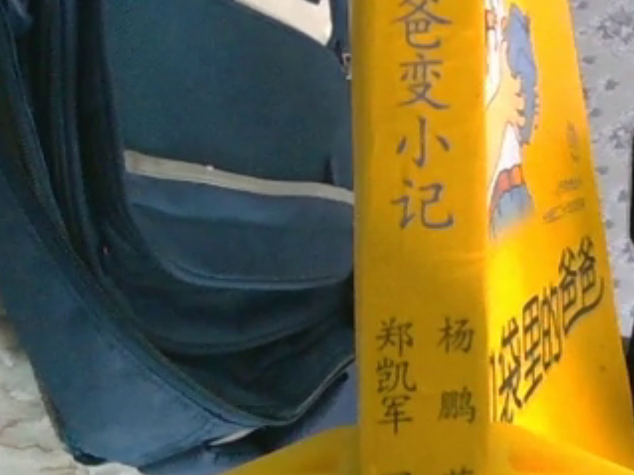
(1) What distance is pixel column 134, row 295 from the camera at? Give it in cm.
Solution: 35.6
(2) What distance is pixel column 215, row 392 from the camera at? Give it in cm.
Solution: 37.0
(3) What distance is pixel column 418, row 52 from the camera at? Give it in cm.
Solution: 6.5
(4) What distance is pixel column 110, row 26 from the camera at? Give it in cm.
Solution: 34.1
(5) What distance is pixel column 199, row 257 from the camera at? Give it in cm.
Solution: 36.7
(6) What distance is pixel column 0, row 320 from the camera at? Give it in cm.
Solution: 35.8
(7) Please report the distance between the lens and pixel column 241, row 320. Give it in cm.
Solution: 41.1
